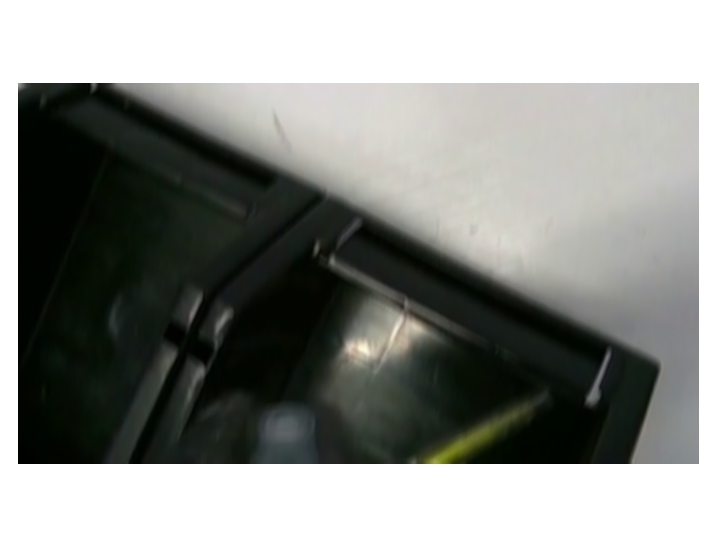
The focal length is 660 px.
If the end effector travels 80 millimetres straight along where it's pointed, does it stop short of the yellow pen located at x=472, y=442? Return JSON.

{"answer": false}

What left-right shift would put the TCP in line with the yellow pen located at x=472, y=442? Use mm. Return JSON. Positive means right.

{"right_mm": 66}

